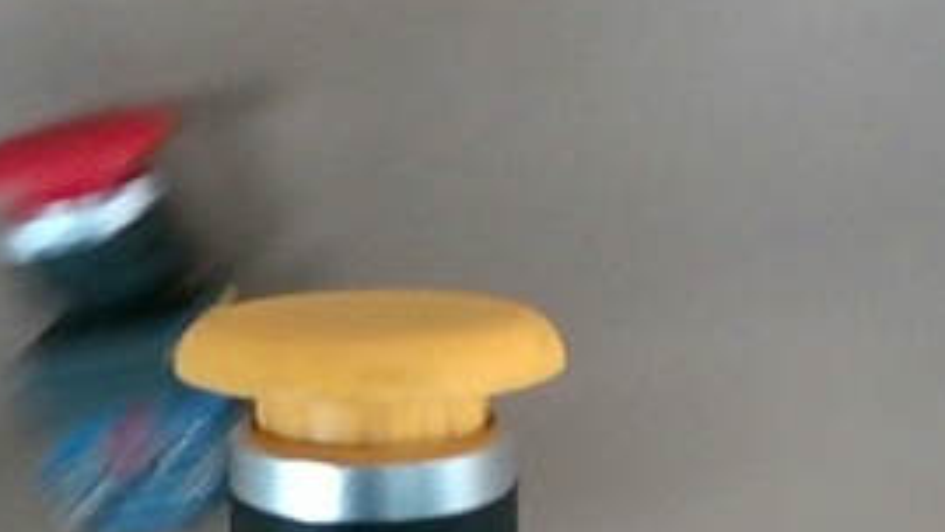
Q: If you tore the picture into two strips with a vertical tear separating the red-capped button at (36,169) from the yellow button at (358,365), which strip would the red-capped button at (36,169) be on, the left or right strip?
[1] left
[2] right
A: 1
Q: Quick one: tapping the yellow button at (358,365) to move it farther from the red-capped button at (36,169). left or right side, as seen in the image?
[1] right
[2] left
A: 2
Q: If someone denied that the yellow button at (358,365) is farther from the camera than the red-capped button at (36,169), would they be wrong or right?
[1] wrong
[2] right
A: 2
